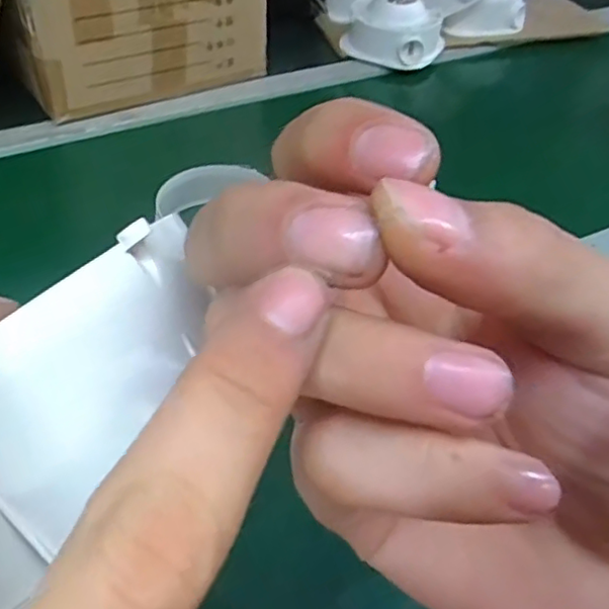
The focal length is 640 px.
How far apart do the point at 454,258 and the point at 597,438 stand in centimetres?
5.4

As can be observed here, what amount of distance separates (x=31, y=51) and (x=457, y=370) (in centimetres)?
71.7

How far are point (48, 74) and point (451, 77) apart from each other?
0.552 m

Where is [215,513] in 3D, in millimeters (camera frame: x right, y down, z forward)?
(-11, 25, 79)

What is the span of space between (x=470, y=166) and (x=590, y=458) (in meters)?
0.916

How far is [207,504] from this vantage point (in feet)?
0.257

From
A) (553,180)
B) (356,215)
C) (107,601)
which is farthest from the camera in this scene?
(553,180)

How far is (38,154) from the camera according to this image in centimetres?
71.8

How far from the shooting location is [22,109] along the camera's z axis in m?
0.790

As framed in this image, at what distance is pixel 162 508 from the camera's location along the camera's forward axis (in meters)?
0.076

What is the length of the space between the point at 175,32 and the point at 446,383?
731 mm

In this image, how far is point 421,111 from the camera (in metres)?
0.908

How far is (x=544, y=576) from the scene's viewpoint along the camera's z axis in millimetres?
137

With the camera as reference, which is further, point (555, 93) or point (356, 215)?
point (555, 93)

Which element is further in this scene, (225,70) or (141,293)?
(225,70)

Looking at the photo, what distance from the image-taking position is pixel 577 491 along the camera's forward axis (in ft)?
0.430

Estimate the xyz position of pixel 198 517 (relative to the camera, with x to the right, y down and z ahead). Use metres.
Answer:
(-0.013, 0.025, 0.077)

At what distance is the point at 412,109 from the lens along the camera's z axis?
2.926ft

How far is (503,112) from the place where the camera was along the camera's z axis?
0.955m

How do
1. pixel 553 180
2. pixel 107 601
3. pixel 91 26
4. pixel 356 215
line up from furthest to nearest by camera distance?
pixel 553 180
pixel 91 26
pixel 356 215
pixel 107 601

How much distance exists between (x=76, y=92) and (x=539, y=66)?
28.02 inches

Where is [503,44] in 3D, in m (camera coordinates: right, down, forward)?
(0.301, -0.395, 0.976)

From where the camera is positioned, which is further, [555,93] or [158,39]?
[555,93]
